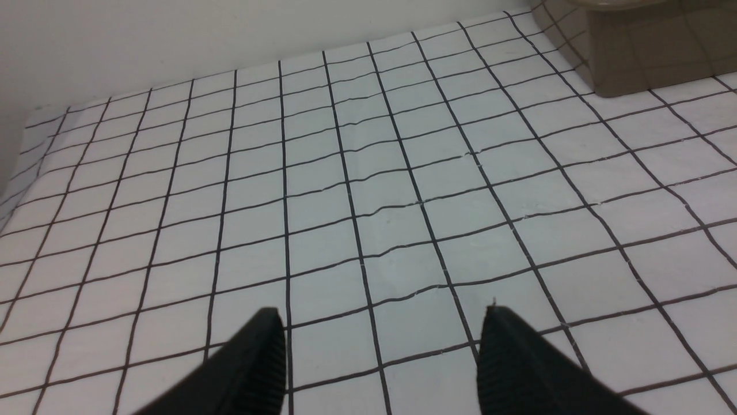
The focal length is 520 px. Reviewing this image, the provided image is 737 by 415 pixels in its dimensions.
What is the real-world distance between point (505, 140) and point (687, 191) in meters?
0.121

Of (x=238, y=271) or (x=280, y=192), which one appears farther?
(x=280, y=192)

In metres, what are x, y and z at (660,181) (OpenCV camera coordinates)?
(0.179, -0.020, 0.324)

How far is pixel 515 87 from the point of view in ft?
1.422

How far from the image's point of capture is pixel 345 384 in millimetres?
262

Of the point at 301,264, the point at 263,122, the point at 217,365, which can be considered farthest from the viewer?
the point at 263,122

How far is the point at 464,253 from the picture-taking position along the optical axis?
1.017ft

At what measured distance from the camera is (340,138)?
0.427m

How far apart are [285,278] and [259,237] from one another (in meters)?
0.047

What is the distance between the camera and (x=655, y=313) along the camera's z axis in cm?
25.9

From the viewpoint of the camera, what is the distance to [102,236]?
0.387 metres

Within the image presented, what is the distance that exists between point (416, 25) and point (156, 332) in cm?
40.1

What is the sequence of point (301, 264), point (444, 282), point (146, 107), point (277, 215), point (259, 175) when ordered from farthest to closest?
point (146, 107) → point (259, 175) → point (277, 215) → point (301, 264) → point (444, 282)

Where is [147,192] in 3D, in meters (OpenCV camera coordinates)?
(-0.180, -0.018, 0.420)

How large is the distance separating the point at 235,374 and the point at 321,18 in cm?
50.6

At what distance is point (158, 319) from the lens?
0.316m

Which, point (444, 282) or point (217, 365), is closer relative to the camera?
point (217, 365)

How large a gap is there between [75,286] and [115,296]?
0.121 feet

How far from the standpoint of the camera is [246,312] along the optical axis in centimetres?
30.8

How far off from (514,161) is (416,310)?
0.460 ft

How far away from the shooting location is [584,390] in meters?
0.082

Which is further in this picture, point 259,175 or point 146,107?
point 146,107

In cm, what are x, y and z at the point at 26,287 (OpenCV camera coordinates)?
(-23.7, 5.1, 35.9)
